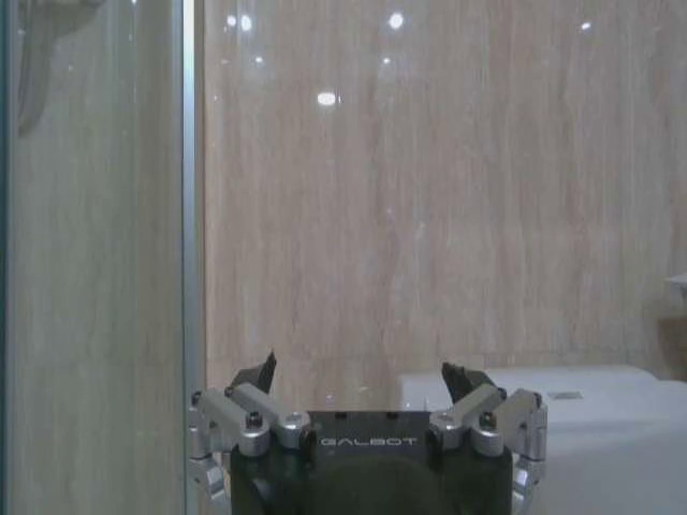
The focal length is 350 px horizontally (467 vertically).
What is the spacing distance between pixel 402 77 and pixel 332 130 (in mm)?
157

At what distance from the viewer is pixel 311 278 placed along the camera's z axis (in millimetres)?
634

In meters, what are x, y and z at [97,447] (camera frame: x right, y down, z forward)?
(-0.501, 0.274, 0.693)

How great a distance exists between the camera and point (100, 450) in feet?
2.269

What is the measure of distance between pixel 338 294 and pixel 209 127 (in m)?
0.338

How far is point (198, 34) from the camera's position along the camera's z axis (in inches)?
25.02

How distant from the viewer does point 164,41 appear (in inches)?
26.35

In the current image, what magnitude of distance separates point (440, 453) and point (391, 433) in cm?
1.7

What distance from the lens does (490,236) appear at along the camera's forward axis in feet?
2.109

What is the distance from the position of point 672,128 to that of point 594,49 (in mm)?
184

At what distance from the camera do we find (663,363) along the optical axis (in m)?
0.624

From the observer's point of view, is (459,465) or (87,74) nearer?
(459,465)

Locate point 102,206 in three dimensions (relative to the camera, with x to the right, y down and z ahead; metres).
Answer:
(-0.485, -0.088, 0.683)

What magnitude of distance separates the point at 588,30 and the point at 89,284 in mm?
1057

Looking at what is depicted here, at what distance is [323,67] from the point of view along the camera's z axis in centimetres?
66.6

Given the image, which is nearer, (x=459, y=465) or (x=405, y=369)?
(x=459, y=465)

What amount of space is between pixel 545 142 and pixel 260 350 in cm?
61.2

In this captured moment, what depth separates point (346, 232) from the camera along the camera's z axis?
2.105ft

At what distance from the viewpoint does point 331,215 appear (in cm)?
64.4

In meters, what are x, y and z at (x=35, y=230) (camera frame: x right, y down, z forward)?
(-0.600, -0.052, 0.665)
